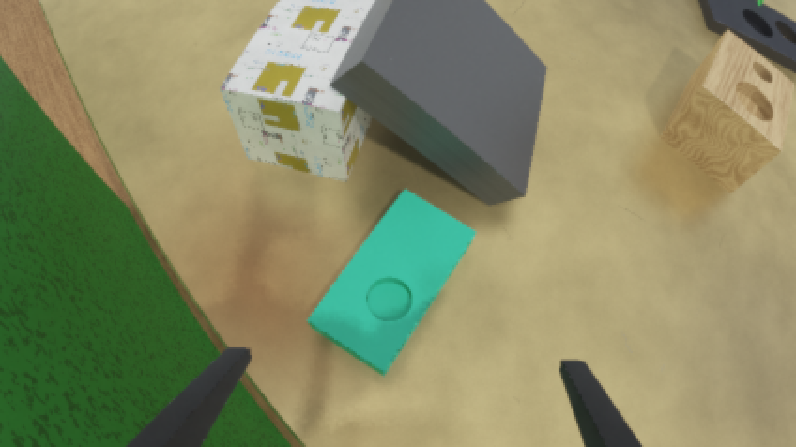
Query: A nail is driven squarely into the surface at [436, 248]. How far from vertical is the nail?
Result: around 0 degrees
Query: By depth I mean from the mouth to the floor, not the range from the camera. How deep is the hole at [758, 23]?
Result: around 1.3 cm
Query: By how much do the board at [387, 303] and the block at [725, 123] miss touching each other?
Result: around 18.1 cm
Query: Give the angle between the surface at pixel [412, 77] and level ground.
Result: around 38 degrees
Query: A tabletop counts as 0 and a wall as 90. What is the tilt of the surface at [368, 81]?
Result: around 90 degrees
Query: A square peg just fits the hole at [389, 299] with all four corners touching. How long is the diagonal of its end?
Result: around 2.4 cm
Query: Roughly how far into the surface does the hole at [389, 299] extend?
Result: around 0.9 cm
